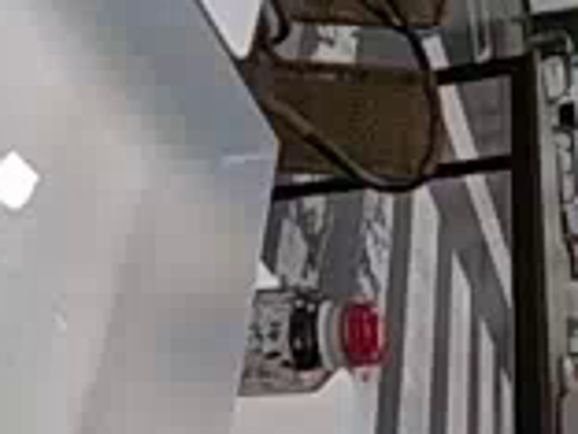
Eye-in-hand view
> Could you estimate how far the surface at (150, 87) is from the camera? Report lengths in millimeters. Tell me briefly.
From where the picture was taken, the surface at (150, 87) is about 445 mm away.
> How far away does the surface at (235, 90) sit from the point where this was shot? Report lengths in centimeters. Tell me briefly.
The z-distance from the camera to the surface at (235, 90) is 44.1 cm.
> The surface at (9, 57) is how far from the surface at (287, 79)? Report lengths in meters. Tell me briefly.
The distance separating the surface at (287, 79) and the surface at (9, 57) is roughly 1.170 m.
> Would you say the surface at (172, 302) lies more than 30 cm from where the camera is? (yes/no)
Yes
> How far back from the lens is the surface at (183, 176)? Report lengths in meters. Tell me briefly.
The camera is separated from the surface at (183, 176) by 0.479 m.
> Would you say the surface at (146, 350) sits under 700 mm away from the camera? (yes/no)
Yes
